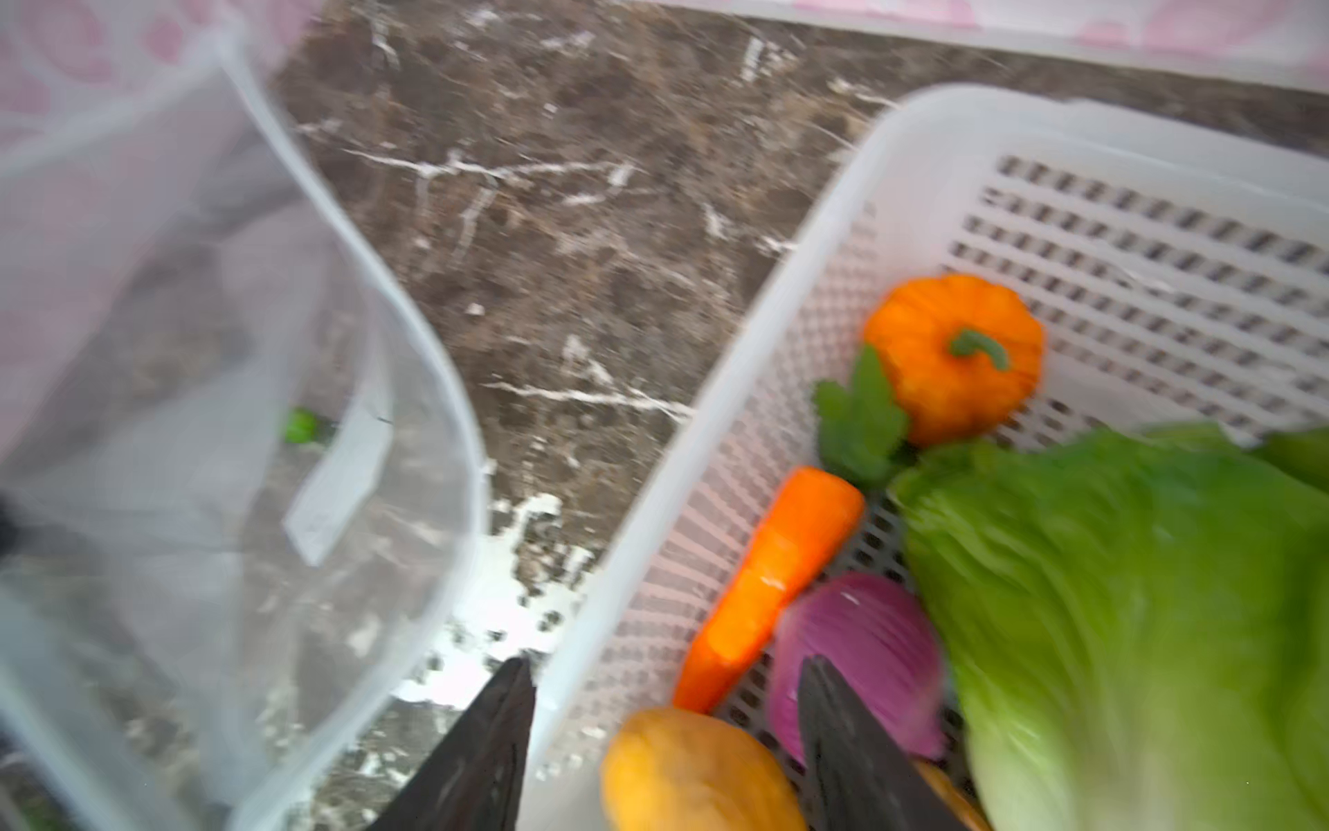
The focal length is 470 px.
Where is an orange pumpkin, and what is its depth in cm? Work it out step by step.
Position in the image: (952, 330)
Edge pixels: (927, 278), (994, 426)
Span in pixels = sqrt((994 - 927)^2 + (426 - 278)^2) = 162 px
True span ≈ 6.8 cm
Depth = focal length * true span / span in pixels = 470 * 6.8 / 162 = 19.7 cm
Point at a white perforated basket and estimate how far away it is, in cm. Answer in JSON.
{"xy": [1151, 229], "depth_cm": 17.6}
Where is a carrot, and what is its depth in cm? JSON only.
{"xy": [810, 523], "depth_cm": 21.8}
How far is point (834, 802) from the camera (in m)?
0.076
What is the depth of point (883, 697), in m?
0.160
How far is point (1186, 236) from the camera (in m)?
0.171
